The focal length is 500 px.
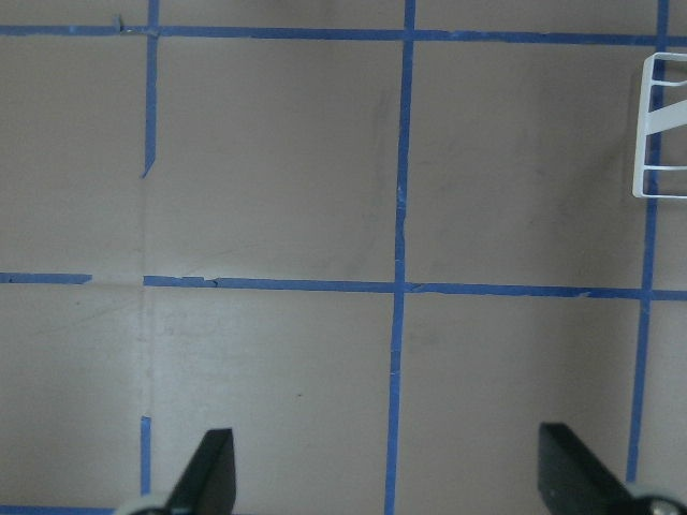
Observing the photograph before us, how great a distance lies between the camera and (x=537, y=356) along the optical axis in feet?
1.597

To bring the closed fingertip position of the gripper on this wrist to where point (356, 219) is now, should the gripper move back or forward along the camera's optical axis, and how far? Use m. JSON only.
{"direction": "forward", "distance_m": 0.320}

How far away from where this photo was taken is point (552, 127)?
472mm

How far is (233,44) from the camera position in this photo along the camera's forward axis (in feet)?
1.547

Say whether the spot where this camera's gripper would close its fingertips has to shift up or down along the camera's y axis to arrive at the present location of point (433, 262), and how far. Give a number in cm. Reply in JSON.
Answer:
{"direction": "up", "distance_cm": 5.3}

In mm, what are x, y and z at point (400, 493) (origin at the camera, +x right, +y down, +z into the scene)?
(55, 235, 497)

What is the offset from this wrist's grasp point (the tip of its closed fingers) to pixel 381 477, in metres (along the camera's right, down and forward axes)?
(0.024, 0.162, 0.337)

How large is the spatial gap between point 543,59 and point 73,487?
62.4 centimetres

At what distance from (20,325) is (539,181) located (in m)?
0.525

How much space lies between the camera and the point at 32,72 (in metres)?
0.476

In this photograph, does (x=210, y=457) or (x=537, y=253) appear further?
(x=537, y=253)

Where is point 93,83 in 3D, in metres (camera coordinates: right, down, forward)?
(-0.241, -0.167, 0.476)

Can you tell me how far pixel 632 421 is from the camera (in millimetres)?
489

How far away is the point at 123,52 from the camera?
47.4cm

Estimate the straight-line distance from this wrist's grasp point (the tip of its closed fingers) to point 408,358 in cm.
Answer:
33.5

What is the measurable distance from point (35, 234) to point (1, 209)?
1.63 inches

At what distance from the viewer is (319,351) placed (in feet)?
1.606

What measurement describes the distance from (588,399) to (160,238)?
1.466ft

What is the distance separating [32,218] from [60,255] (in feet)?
0.149

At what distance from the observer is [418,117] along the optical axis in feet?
1.553

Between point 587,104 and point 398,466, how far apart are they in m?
0.394

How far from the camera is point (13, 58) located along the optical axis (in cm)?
47.6

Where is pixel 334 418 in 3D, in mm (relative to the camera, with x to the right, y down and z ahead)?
(-11, 160, 494)

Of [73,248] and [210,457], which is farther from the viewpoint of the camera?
[73,248]

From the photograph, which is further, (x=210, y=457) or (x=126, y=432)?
(x=126, y=432)
